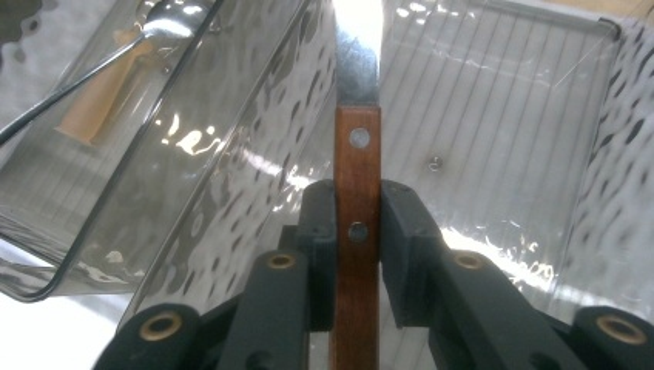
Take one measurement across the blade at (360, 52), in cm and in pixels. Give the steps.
Actual size ≈ 1.1 cm
Edge pixels: (337, 53), (380, 52)
Apparent size = √((380 - 337)² + (53 - 52)²) = 43 px
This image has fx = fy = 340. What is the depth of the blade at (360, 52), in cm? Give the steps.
Depth = focal length × actual size / apparent size = 340 × 1.1 / 43 = 8.7 cm
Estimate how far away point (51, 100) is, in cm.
20.7
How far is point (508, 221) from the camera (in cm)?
17.6
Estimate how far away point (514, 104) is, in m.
0.195
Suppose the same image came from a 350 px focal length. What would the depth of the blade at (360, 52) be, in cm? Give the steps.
Depth = focal length × actual size / apparent size = 350 × 1.1 / 43 = 9.0 cm
